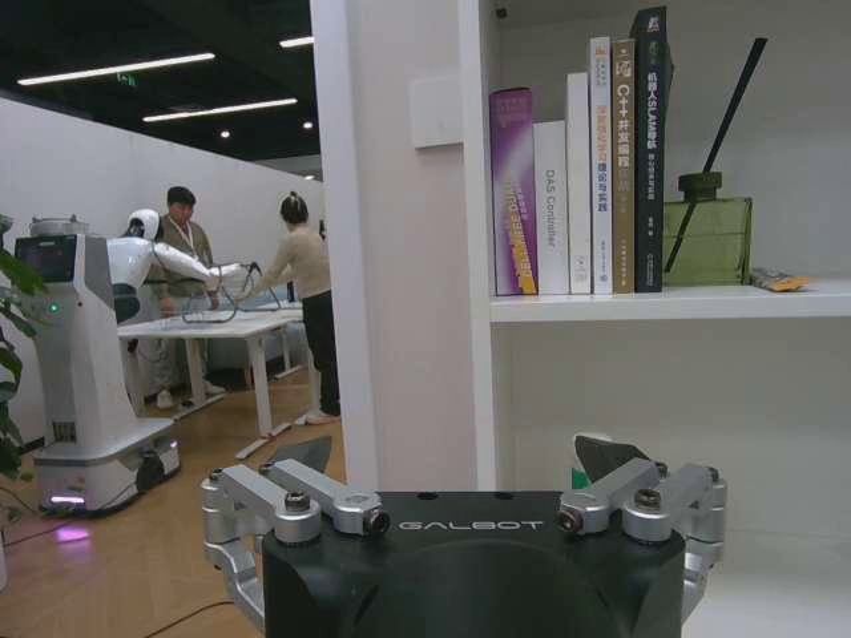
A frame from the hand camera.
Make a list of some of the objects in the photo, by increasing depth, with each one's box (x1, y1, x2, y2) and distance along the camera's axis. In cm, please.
black book: [630, 7, 673, 292], 47.6 cm
brown book: [612, 39, 636, 294], 48.2 cm
white book: [589, 36, 613, 295], 48.4 cm
white book: [566, 73, 592, 294], 49.4 cm
white book: [533, 121, 569, 295], 51.2 cm
purple box: [489, 88, 537, 295], 51.8 cm
green glass bottle: [664, 173, 753, 286], 54.5 cm
white box: [408, 74, 463, 149], 71.2 cm
white mobile robot: [16, 210, 246, 512], 230.9 cm
white table: [118, 304, 318, 459], 288.8 cm

